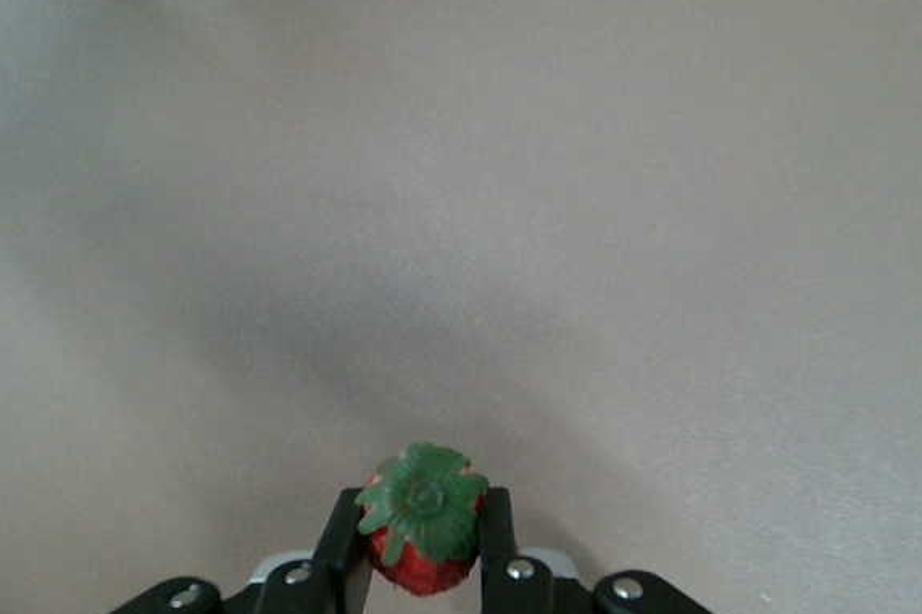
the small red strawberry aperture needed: 2.8 centimetres.
